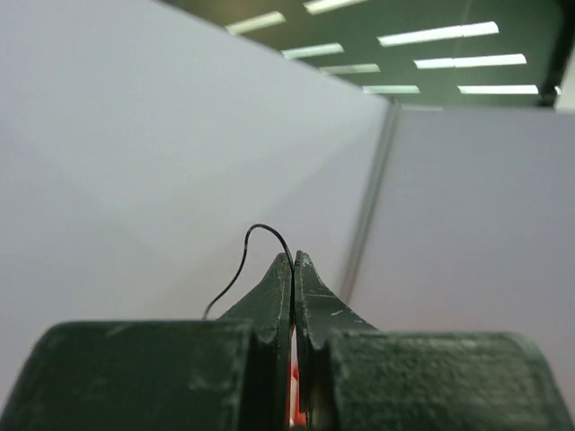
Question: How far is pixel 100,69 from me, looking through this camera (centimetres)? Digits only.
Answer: 61

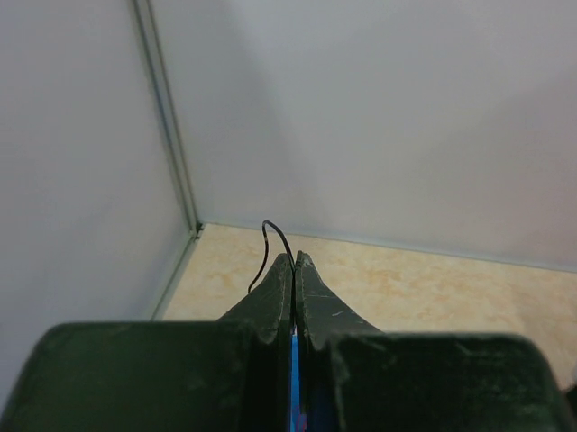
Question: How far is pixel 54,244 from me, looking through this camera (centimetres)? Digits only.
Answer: 47

